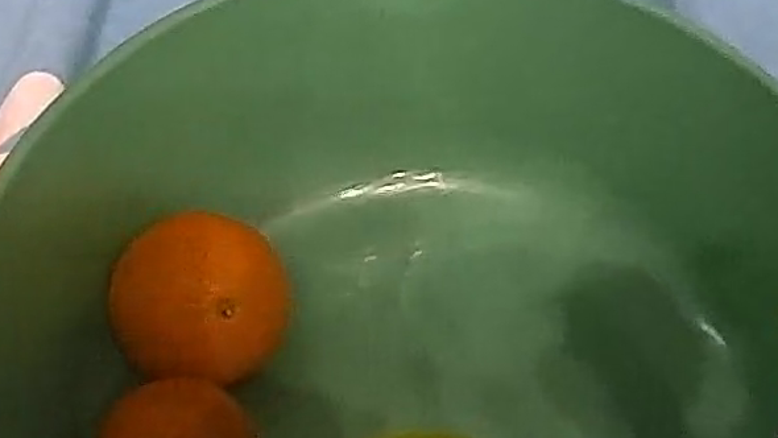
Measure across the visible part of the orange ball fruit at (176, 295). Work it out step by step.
Physical span: about 4.6 cm
Endpoints: (108, 289), (291, 306)
Span in the image = sqrt((291 - 108)^2 + (306 - 289)^2) = 184 px
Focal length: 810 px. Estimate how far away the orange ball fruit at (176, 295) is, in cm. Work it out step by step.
Depth = focal length * physical span / span in the image = 810 * 4.6 / 184 = 20.2 cm
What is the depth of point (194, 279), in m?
0.189
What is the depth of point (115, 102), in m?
0.178
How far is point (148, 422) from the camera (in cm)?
16.9
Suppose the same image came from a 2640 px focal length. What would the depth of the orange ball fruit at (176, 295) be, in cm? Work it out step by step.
Depth = focal length * physical span / span in the image = 2640 * 4.6 / 184 = 66.0 cm
